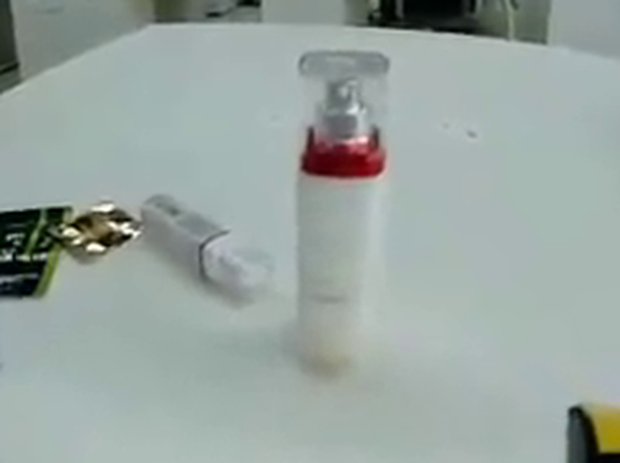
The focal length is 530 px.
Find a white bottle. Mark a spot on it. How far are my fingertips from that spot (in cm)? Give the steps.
Where the fingertips would meet: pixel (318, 404), depth ≈ 12.8 cm
White bottle: pixel (344, 147), depth ≈ 22.7 cm
Ahead = object depth - fingertip depth = 22.7 - 12.8 = 9.9 cm
Right of the fingertips ≈ 1.9 cm
Down from the fingertips ≈ -7.3 cm
Total distance = √(ahead² + right² + down²) = √(9.9² + 1.9² + (-7.3)²) = 12.4 cm
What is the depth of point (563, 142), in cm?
55.1
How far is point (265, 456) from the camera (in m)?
0.23
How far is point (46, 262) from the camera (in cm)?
37.1
